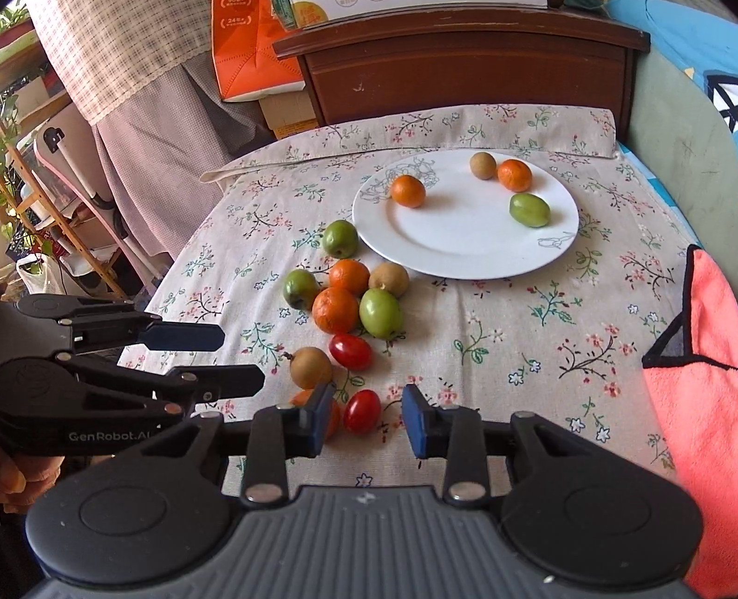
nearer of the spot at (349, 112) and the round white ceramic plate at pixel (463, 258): The round white ceramic plate at pixel (463, 258).
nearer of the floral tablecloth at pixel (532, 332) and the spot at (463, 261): The floral tablecloth at pixel (532, 332).
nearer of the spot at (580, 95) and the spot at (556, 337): The spot at (556, 337).
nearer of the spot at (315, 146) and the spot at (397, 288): The spot at (397, 288).
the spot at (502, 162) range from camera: 32.4cm.
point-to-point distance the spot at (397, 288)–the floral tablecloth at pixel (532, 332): 9.6cm.
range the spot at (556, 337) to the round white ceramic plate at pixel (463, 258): 8.9cm.
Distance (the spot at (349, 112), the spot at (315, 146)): 6.9cm.
